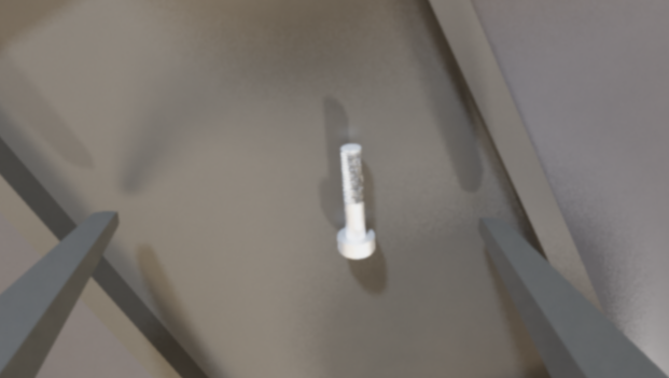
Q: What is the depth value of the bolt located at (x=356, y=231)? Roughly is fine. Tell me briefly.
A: 0.14 m from the camera.
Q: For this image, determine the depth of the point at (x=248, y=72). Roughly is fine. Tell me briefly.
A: Maybe 0.13 m.
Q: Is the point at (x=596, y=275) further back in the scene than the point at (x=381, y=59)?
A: yes
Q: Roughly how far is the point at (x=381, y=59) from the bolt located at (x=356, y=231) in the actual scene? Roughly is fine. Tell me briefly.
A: I'd say 0.04 m.
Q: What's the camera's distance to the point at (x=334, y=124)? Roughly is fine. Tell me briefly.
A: Depth: 0.13 m.
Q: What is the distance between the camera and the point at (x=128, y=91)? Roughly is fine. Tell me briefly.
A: It's roughly 0.13 m from the lens.
